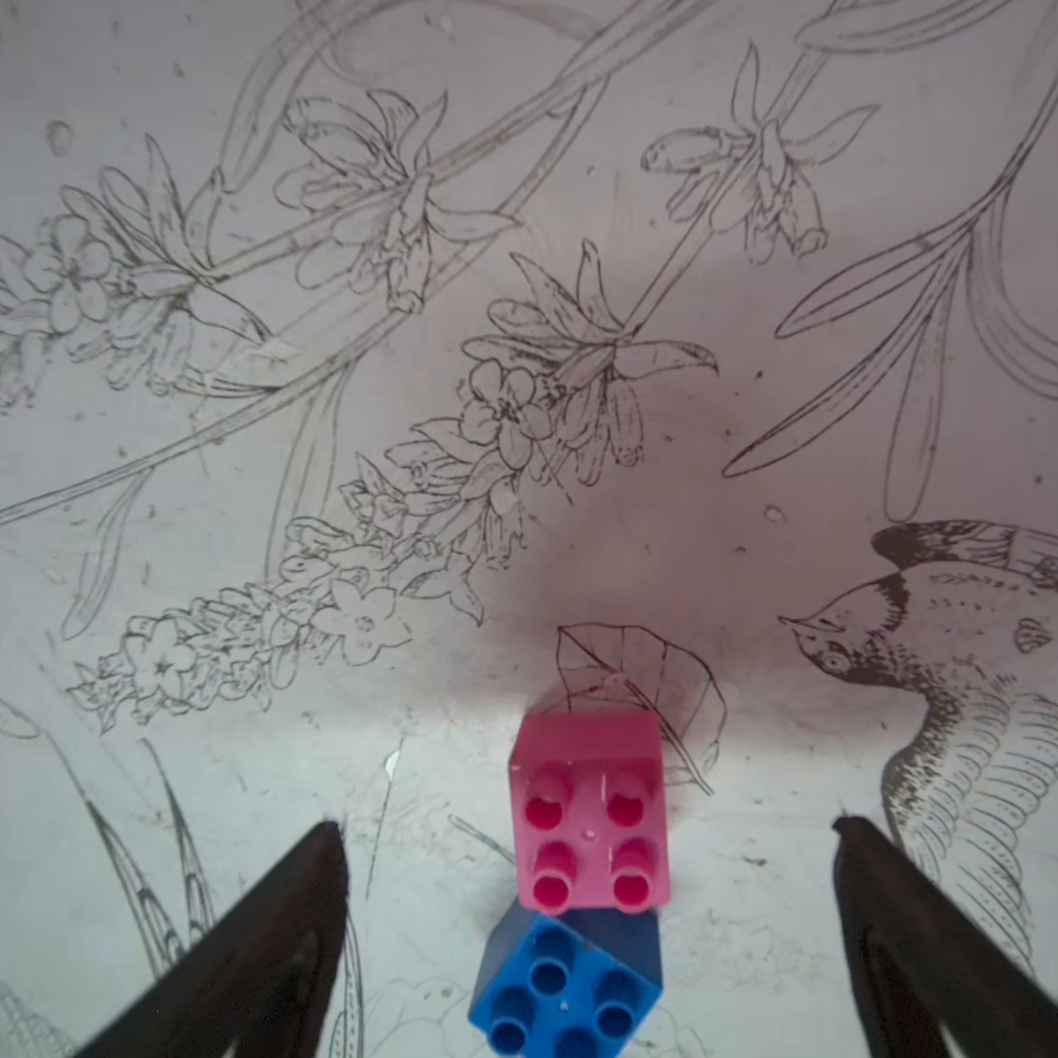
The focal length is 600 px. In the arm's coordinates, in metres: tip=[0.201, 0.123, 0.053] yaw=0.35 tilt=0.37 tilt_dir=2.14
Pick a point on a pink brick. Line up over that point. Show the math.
Pink brick: pixel (588, 802)
Spot straight below the gripper: (603, 771)
Error right in the picture ≈ -0.003 m
Error up in the picture ≈ -0.006 m
Picture right, in the arm's axes = (cos(yaw), sin(yaw)) = (cos(0.35), sin(0.35)) = (0.939, 0.343)
Picture up, in the arm's axes = (-sin(yaw), cos(yaw)) = (-0.343, 0.939)
Move = error right × picture right + error up × picture up = -0.003 × (0.939, 0.343) + (-0.006) × (-0.343, 0.939) = (-0.001, -0.007) m
Target = tip + move = (0.201, 0.123) + (-0.001, -0.007) = (0.200, 0.116) m
Distance to move = √((-0.001)² + (-0.007)²) = 0.007 m
Lined up before moving (within 0.02 m)? 0.007 < 0.02, so yes
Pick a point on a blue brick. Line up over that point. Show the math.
Blue brick: pixel (570, 975)
Spot straight below the gripper: (603, 771)
Error right in the picture ≈ -0.007 m
Error up in the picture ≈ -0.042 m
Picture right, in the arm's axes = (cos(yaw), sin(yaw)) = (cos(0.35), sin(0.35)) = (0.939, 0.343)
Picture up, in the arm's axes = (-sin(yaw), cos(yaw)) = (-0.343, 0.939)
Move = error right × picture right + error up × picture up = -0.007 × (0.939, 0.343) + (-0.042) × (-0.343, 0.939) = (0.008, -0.042) m
Target = tip + move = (0.201, 0.123) + (0.008, -0.042) = (0.209, 0.081) m
Distance to move = √(0.008² + (-0.042)²) = 0.043 m
Lined up before moving (within 0.02 m)? 0.043 ≥ 0.02, so no
